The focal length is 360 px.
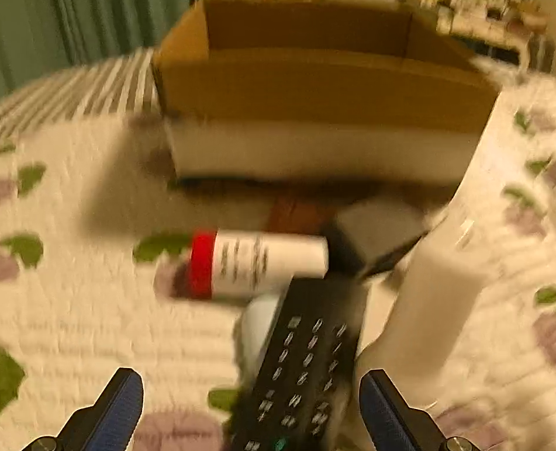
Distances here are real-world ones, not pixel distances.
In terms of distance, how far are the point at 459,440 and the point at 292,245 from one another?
0.481ft

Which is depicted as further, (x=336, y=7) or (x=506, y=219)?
(x=336, y=7)

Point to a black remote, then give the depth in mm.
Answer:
(293, 418), 131 mm

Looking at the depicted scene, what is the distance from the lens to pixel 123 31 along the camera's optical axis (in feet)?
5.983

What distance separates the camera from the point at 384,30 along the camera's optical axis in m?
0.329

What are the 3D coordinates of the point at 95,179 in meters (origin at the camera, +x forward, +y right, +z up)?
(0.269, -0.148, 0.042)

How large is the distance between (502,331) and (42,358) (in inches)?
10.63

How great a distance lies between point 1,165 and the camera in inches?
10.69

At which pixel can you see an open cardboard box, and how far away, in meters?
[323, 80], 0.191 meters

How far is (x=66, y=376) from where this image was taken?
14.7 cm

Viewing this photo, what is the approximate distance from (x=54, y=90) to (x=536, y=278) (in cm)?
58.2

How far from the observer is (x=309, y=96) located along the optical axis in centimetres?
19.8

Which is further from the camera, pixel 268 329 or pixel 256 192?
pixel 256 192

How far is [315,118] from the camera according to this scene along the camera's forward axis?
208mm

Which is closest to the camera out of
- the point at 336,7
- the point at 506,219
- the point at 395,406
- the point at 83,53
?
the point at 395,406

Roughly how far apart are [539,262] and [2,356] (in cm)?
36.3

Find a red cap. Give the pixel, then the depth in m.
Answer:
(201,264), 0.194 m

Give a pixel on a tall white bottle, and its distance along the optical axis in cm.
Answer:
[445, 284], 11.7 cm

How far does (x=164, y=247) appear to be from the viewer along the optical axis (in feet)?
0.758

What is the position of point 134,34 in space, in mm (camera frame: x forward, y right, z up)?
(1853, -831, 1201)

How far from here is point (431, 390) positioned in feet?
0.417
